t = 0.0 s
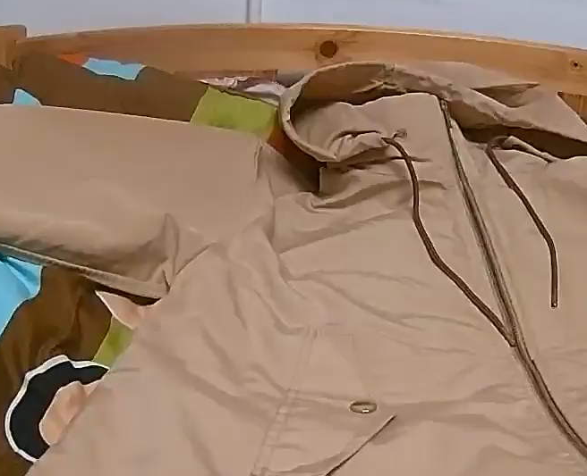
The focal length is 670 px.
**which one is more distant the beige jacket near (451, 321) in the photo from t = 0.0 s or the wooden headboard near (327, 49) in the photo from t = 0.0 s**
the wooden headboard

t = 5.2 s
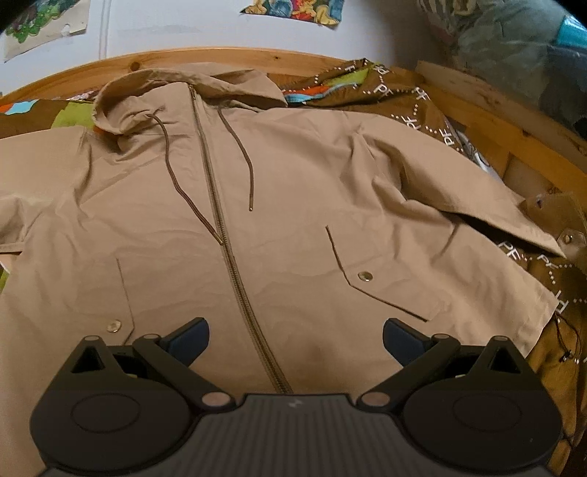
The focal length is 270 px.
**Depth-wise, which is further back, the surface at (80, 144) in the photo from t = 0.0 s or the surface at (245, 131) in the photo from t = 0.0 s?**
the surface at (245, 131) in the photo from t = 0.0 s

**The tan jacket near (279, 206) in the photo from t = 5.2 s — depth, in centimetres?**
~33.1 cm

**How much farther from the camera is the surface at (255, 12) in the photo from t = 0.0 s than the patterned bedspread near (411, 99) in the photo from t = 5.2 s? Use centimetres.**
39.7 cm

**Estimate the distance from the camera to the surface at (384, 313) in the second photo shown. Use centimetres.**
~24.0 cm

